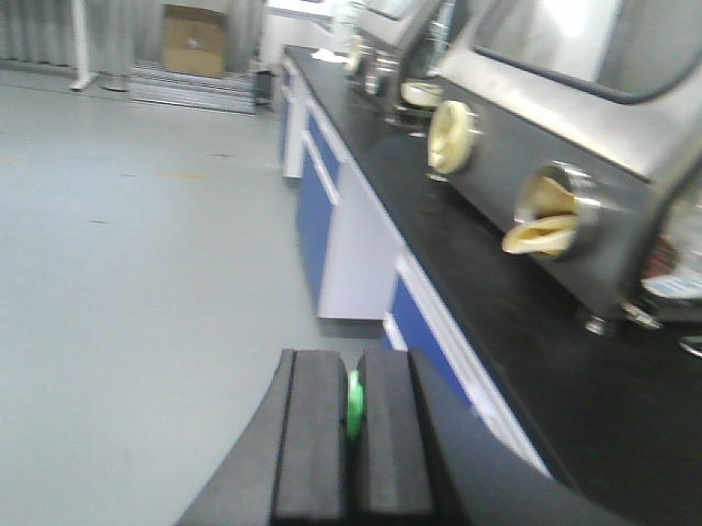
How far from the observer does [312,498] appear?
7.9 cm

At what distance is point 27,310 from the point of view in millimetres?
1780

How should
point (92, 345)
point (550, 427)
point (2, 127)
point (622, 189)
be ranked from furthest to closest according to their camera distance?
point (2, 127) > point (92, 345) > point (622, 189) > point (550, 427)

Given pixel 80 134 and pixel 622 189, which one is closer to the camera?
pixel 622 189

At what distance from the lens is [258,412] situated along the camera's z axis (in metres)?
0.098

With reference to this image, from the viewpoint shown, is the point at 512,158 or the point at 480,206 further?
the point at 480,206

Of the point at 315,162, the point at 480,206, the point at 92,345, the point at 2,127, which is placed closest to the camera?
the point at 480,206

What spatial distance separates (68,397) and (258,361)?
1.771 ft

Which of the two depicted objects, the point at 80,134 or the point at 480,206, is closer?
the point at 480,206

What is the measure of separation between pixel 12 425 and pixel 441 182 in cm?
122.1

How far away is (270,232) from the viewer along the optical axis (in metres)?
2.618

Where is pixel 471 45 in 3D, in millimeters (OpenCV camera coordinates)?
(249, -421, 1139)

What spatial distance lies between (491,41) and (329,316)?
1.076 meters

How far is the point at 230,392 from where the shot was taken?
1601mm

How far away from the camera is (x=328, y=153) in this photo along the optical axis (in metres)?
1.836

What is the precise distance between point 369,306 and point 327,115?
0.668 meters

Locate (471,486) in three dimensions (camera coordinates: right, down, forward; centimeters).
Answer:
(1.6, 3.3, 7.5)

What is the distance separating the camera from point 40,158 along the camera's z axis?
116.37 inches

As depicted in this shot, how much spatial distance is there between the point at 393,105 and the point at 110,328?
1.173 m

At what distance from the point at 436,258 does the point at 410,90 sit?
0.987 meters

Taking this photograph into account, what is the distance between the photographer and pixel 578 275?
0.790 metres

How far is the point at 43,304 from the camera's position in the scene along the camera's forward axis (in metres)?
1.823

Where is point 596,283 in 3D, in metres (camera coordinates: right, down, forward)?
(0.339, 0.051, 0.759)
